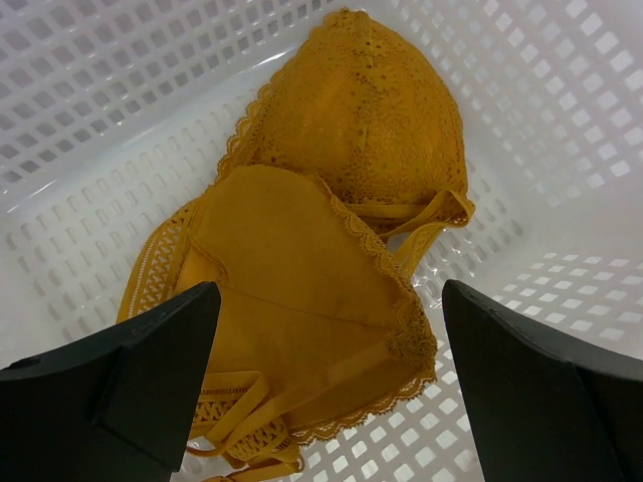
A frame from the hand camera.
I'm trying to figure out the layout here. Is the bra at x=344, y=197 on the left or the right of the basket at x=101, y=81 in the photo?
right
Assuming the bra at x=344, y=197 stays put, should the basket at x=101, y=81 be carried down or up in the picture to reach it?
down
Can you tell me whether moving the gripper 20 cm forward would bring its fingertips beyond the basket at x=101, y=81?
yes
